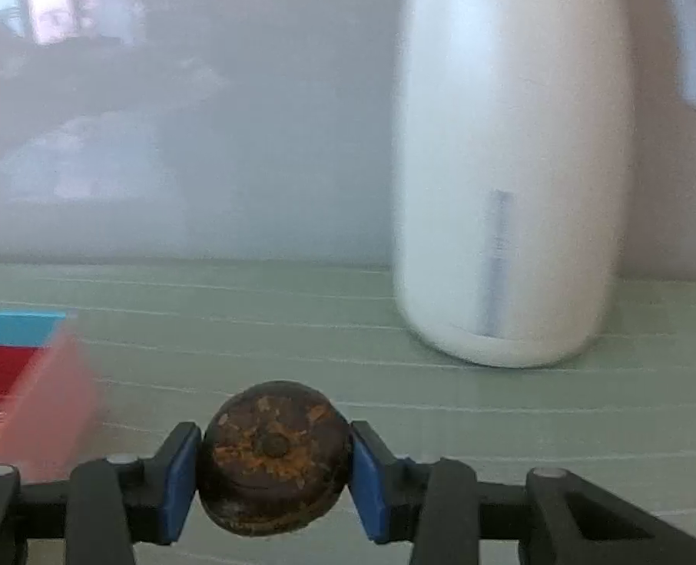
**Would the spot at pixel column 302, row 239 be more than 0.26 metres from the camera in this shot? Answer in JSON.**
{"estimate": true}

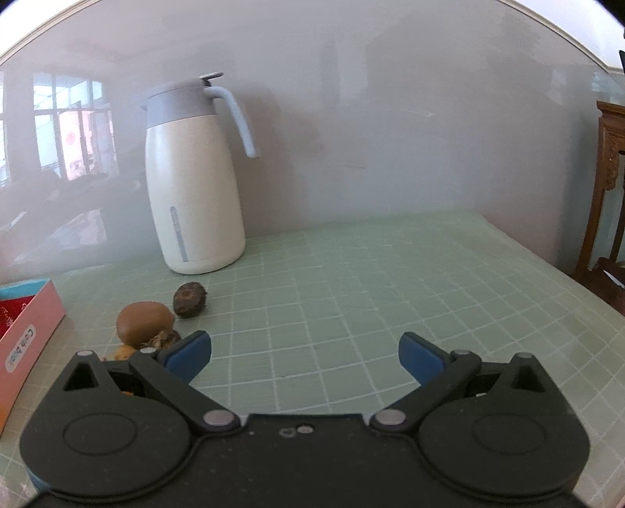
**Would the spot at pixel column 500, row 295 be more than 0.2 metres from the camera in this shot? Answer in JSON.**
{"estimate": true}

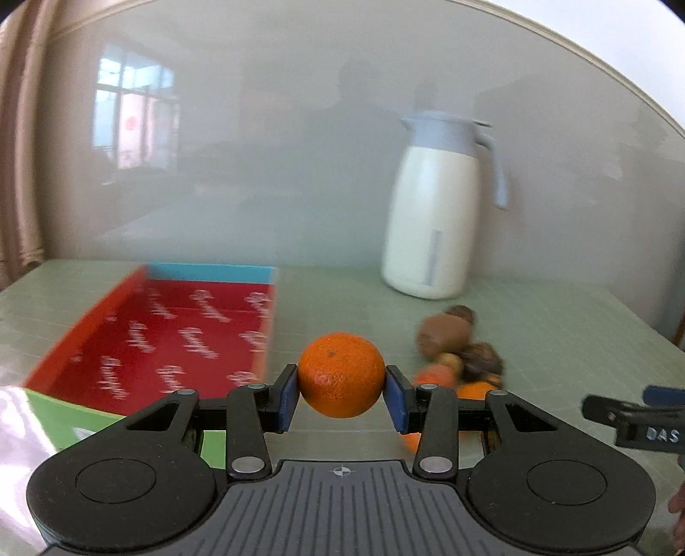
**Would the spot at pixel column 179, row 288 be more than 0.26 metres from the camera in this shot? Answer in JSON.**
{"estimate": true}

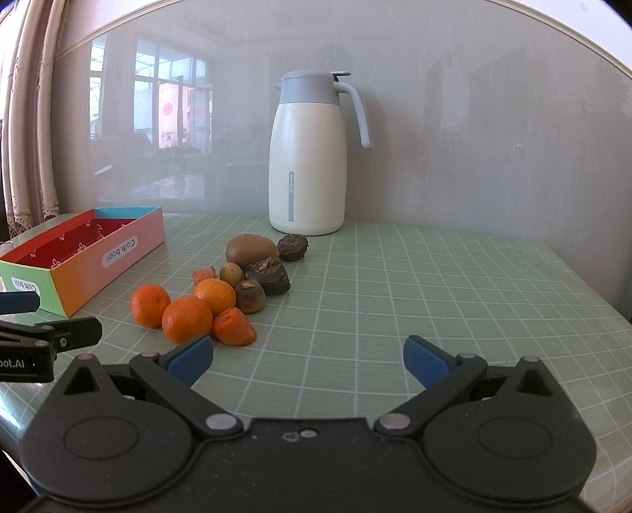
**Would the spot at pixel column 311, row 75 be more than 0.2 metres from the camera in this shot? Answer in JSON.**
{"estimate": true}

